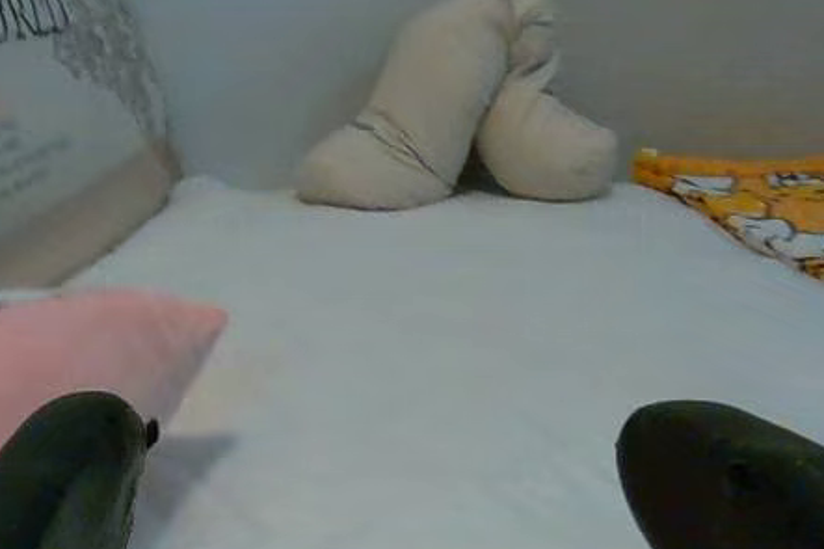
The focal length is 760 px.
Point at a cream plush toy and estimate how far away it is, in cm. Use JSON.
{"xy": [471, 66], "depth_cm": 104.8}
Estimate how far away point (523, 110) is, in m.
1.063
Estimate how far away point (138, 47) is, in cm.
118.5
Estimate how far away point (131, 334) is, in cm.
37.9
